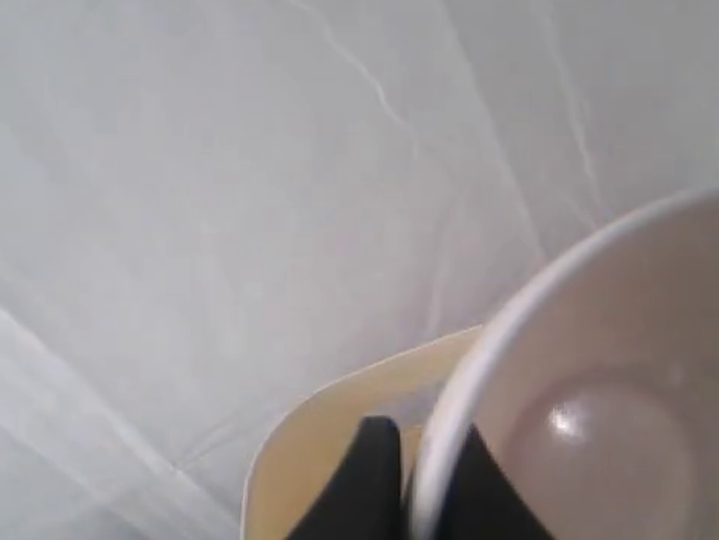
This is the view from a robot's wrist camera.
1. How much distance separates the camera from pixel (x=482, y=279)? Reply in plain English.
Roughly 451 mm.
2. Need the camera-distance difference: pixel (x=275, y=308) minus pixel (x=699, y=2). Reply in plain English.
By about 73 mm.
3. Depth to pixel (x=230, y=326), please. Reply in plain English.
The camera is 448 mm from pixel (x=230, y=326).
4. From this vantage point, how far off is pixel (x=383, y=19)? Reply in plain English.
355 mm from the camera.
5. How far do you reckon pixel (x=142, y=466) is from pixel (x=221, y=78)? Reply in plain English.
~275 mm
6. Depth estimate for pixel (x=142, y=466), please. Reply in plain English.
508 mm, roughly.
